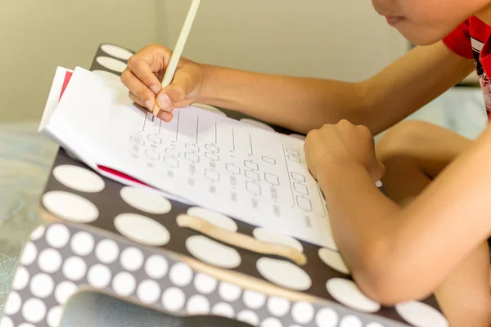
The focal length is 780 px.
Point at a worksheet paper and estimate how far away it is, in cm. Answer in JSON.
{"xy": [194, 156], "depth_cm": 71.0}
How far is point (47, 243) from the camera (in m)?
0.59
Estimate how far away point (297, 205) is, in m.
0.69
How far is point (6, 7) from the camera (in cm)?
106.5
